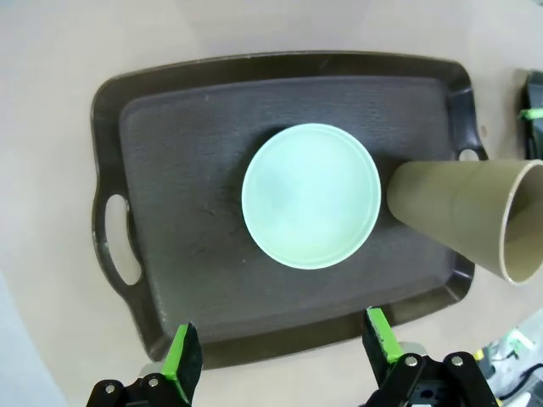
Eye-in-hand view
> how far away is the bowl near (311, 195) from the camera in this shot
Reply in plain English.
10.6 in, roughly.
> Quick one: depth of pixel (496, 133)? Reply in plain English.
Roughly 14.1 in.
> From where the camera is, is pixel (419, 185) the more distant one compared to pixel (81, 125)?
Yes.
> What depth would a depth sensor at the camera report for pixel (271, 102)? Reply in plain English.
The depth is 10.5 in.
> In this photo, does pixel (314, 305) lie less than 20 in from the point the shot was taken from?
Yes.
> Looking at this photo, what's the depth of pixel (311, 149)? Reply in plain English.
Looks like 10.3 in.
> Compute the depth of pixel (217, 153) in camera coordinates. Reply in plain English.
10.4 in.
